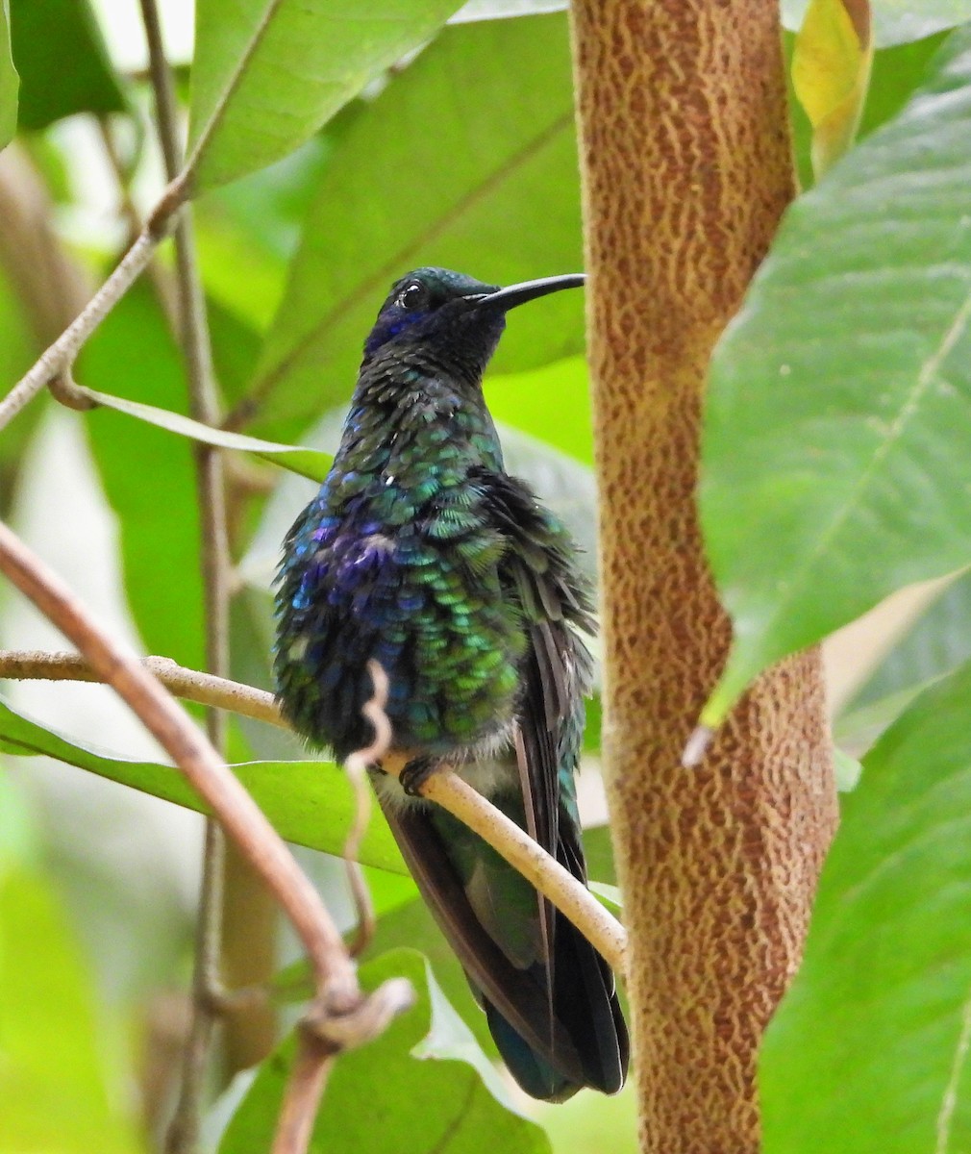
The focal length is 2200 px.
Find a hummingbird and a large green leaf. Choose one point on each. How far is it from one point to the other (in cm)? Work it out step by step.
Hummingbird: at (460, 660), depth ~ 29.1 cm
Large green leaf: at (436, 209), depth ~ 32.4 cm
Offset across the image ~ 6.5 cm
Depth offset = 32.4 - 29.1 = 3.3 cm
Total distance = sqrt(offset across the image**2 + depth offset**2) = sqrt(6.5**2 + 3.3**2) = 7.3 cm
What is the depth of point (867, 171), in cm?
19.4
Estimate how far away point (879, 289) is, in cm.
18.9
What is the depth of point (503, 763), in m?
0.306
